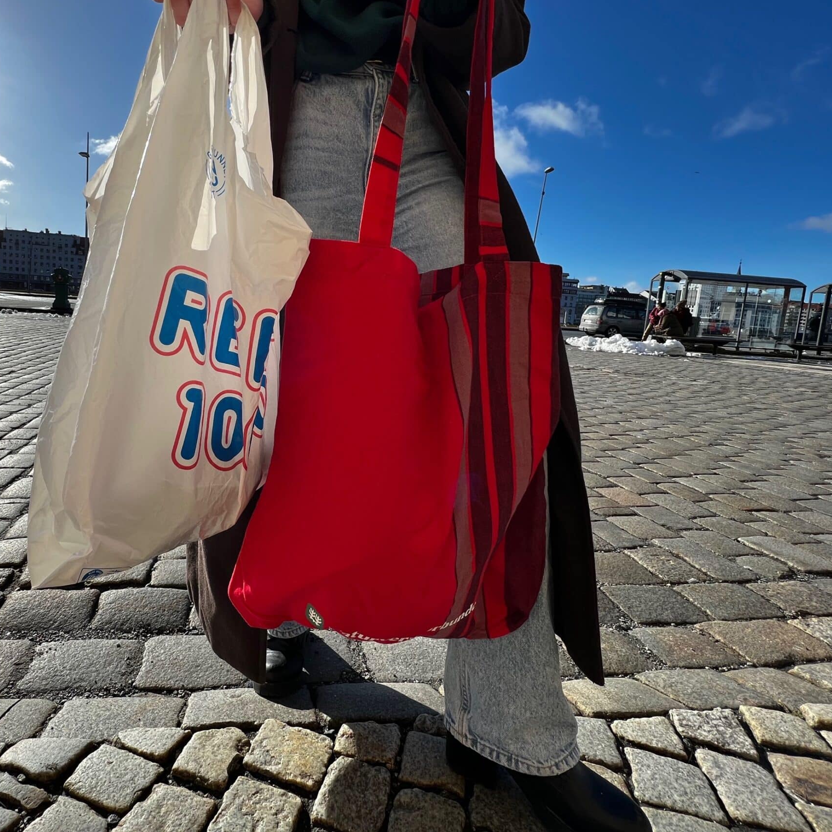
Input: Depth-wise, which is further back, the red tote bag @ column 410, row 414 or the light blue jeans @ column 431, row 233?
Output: The light blue jeans
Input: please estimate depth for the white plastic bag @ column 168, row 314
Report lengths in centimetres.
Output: Roughly 65.8cm
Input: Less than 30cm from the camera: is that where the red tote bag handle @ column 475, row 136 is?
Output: No
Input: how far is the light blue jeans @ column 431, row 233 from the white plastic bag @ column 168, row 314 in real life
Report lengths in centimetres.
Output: Roughly 39.1cm
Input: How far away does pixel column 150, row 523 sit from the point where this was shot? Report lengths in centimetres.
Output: Roughly 64.1cm
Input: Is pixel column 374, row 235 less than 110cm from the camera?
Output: Yes
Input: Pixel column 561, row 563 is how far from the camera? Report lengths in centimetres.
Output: Roughly 79.8cm
